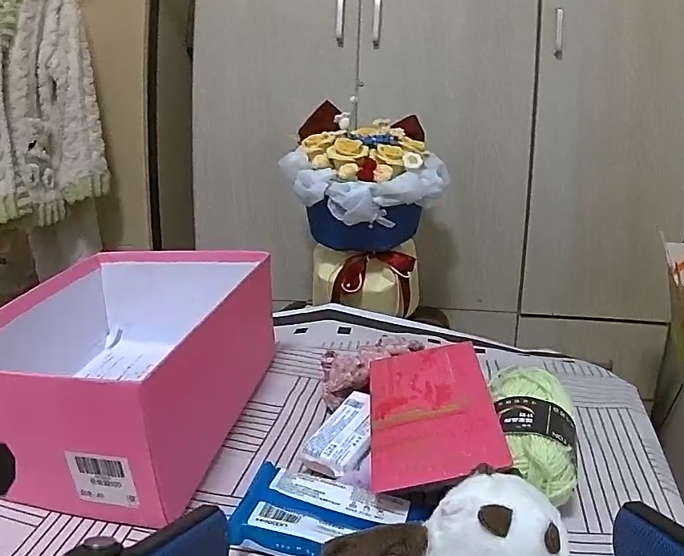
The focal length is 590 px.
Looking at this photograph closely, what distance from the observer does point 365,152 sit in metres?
0.954

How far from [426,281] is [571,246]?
30.9 cm

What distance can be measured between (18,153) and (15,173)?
4.5 centimetres

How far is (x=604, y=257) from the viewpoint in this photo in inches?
45.49

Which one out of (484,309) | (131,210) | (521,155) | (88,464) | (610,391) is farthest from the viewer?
(131,210)

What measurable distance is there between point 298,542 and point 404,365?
0.642 feet

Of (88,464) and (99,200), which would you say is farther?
(99,200)

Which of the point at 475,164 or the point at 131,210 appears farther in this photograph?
the point at 131,210

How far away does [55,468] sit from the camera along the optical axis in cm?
35.3

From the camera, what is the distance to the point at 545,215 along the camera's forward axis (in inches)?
45.56

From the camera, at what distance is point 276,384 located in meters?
0.563

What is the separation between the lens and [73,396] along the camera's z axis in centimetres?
33.1

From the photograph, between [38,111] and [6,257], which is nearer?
[38,111]

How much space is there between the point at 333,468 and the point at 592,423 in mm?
253

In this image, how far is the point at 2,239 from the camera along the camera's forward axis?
4.660ft

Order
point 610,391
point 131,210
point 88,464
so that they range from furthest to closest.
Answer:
point 131,210, point 610,391, point 88,464

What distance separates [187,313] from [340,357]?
19.2cm

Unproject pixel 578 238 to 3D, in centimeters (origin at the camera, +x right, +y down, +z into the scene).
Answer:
(47.7, -9.0, 115.6)

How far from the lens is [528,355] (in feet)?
2.190

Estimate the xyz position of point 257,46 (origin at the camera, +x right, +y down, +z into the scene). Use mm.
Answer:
(-182, -479, 1162)

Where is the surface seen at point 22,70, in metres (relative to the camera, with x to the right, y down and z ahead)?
(-0.689, -0.467, 1.103)

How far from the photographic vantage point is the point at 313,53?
1.150m

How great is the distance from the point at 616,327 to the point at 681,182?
1.140 feet
